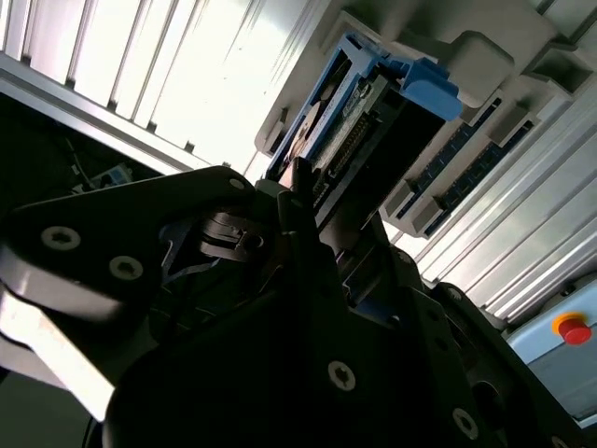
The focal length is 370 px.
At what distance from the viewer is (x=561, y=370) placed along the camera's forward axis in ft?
1.54

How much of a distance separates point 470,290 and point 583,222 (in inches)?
5.49

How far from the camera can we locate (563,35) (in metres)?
0.30

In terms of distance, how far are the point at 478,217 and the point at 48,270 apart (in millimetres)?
412

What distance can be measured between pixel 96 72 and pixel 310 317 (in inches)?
13.85

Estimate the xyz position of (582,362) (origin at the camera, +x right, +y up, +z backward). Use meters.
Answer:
(0.359, -0.177, -0.460)

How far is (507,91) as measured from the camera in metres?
0.32

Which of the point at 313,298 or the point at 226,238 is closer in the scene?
the point at 313,298

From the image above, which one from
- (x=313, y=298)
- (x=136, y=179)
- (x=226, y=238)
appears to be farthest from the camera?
(x=136, y=179)

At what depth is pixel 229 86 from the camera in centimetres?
33.6

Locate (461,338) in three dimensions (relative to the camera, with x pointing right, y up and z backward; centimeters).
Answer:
(4.9, -3.5, -10.9)

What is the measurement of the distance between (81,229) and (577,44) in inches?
15.57

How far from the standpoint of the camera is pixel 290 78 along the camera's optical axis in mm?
327

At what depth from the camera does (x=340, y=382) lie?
0.219ft

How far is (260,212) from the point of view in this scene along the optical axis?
4.53 inches

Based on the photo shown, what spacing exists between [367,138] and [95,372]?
0.10m

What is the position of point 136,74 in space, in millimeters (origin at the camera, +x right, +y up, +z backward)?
(-146, 134, -332)

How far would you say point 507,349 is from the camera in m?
0.11

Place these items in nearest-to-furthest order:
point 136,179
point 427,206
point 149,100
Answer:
point 149,100 < point 427,206 < point 136,179

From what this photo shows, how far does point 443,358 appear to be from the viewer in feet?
0.27

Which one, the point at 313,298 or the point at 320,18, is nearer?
the point at 313,298

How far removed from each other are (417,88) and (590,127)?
1.110 feet
